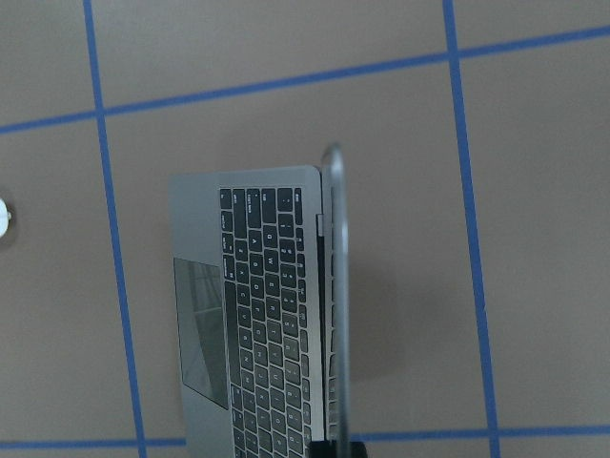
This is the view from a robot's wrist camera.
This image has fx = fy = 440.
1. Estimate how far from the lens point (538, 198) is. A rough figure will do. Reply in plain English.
44 cm or so.
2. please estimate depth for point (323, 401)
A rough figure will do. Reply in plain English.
Somewhere near 31 cm.
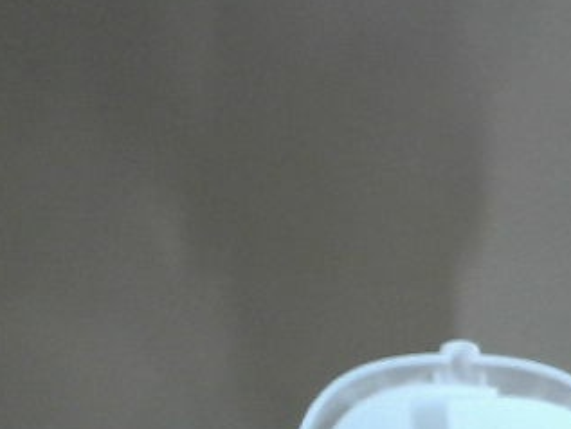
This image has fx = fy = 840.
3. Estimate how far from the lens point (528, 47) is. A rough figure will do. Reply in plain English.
19 cm or so.
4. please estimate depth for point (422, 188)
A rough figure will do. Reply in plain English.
Somewhere near 20 cm.
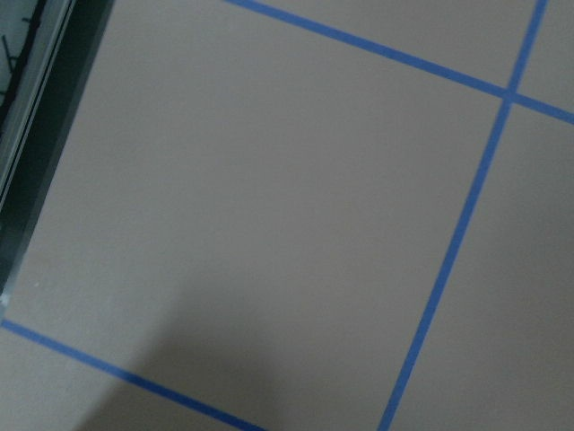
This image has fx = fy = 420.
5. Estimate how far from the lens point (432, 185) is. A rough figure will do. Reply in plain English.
40 cm or so.
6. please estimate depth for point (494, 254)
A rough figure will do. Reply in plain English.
Somewhere near 40 cm.
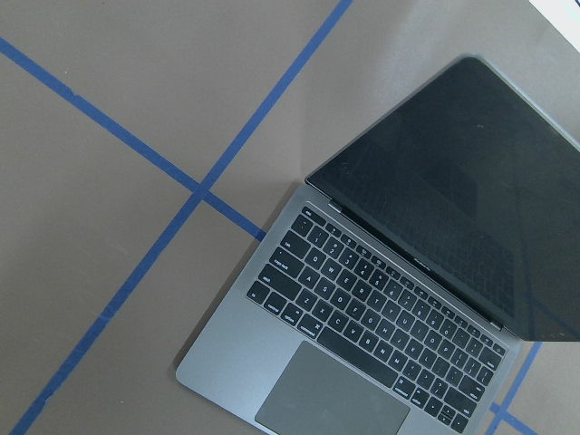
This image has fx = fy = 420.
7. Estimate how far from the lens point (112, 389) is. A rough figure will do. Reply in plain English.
36 cm or so.
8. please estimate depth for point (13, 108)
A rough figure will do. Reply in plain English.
Somewhere near 35 cm.
